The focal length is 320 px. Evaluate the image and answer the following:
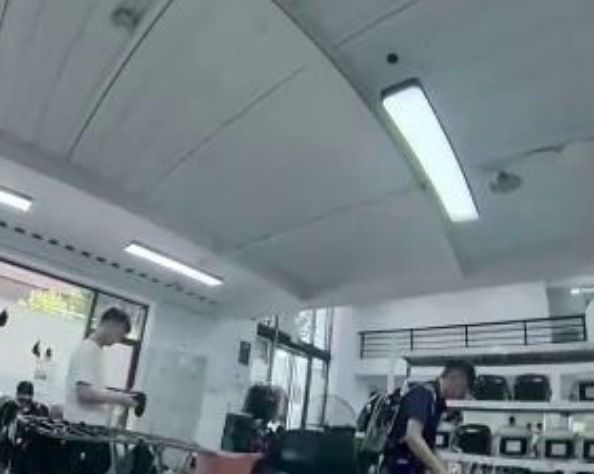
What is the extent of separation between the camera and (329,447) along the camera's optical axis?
2.974 feet

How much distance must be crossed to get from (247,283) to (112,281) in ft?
6.121

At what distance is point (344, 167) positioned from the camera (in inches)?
92.96

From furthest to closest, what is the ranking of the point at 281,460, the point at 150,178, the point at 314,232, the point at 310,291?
the point at 310,291 → the point at 314,232 → the point at 150,178 → the point at 281,460

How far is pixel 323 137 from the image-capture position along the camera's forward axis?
2.143m

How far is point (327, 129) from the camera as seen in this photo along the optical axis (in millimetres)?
2083

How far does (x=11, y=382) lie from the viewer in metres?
2.509

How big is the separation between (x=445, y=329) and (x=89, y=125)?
24.641 ft

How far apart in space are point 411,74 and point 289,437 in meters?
1.831

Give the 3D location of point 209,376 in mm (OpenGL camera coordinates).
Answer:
(-1259, -2123, -4490)

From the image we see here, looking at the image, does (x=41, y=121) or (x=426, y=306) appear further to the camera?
(x=426, y=306)

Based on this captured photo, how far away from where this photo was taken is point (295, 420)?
17.137 ft

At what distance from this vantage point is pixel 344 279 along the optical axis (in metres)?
3.825

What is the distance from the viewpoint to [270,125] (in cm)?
205.4

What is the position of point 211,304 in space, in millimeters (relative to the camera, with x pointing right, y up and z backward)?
(-1332, -1055, -4963)

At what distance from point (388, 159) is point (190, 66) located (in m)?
1.327

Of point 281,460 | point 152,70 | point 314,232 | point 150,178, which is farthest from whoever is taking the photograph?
point 314,232

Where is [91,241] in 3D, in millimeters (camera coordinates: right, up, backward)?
(-2350, 65, -3266)

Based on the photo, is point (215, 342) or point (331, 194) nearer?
point (331, 194)

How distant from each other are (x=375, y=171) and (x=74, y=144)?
213.1 cm

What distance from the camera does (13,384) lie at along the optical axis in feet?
8.274

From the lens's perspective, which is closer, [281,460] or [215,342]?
[281,460]

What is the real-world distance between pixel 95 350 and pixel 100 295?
2.374 m
